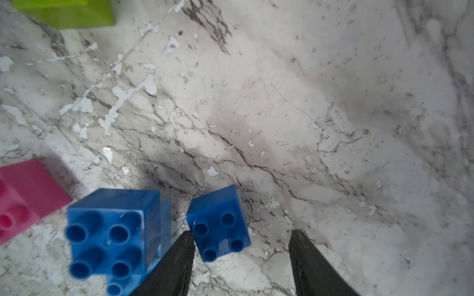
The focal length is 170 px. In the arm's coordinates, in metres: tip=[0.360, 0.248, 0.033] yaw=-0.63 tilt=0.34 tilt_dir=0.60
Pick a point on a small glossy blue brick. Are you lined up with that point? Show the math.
Small glossy blue brick: pixel (214, 217)
Going straight down, the gripper lands at: (238, 237)
Gap right in the image ≈ -0.014 m
Gap up in the image ≈ 0.012 m
Image right, in the arm's axes = (cos(yaw), sin(yaw)) = (cos(-0.63), sin(-0.63)) = (0.808, -0.589)
Image up, in the arm's axes = (-sin(yaw), cos(yaw)) = (0.589, 0.808)
Move = gap right × image right + gap up × image up = -0.014 × (0.808, -0.589) + 0.012 × (0.589, 0.808) = (-0.004, 0.018) m
New position = tip + move = (0.360, 0.248) + (-0.004, 0.018) = (0.356, 0.266) m
Distance to move = √((-0.004)² + 0.018²) = 0.018 m
Lined up (within 0.02 m)? 0.018 < 0.02, so yes
